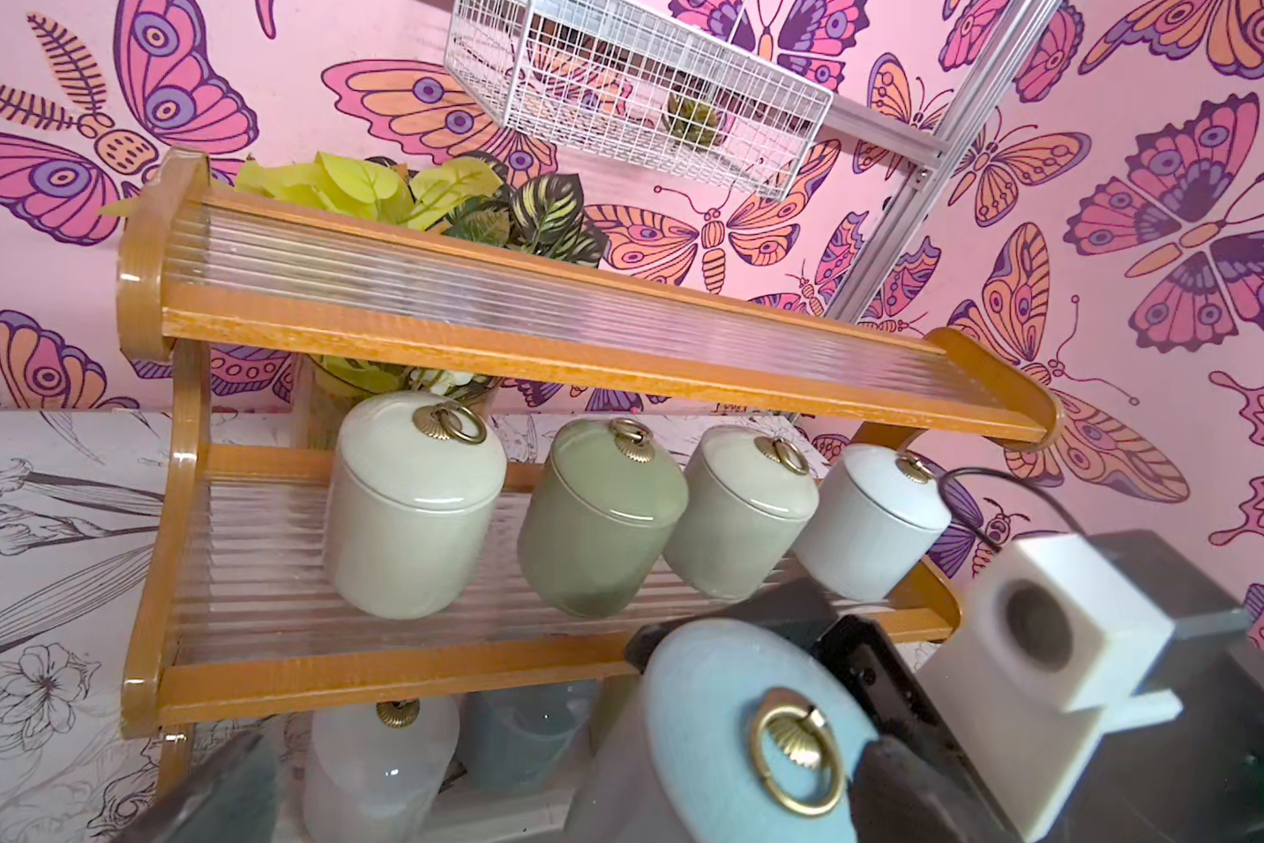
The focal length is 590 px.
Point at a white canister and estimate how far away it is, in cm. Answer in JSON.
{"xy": [383, 768], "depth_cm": 28.5}
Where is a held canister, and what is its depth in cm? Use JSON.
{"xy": [740, 785], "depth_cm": 14.6}
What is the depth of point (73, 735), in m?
0.338
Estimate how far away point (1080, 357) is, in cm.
66.8
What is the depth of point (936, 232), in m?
0.808
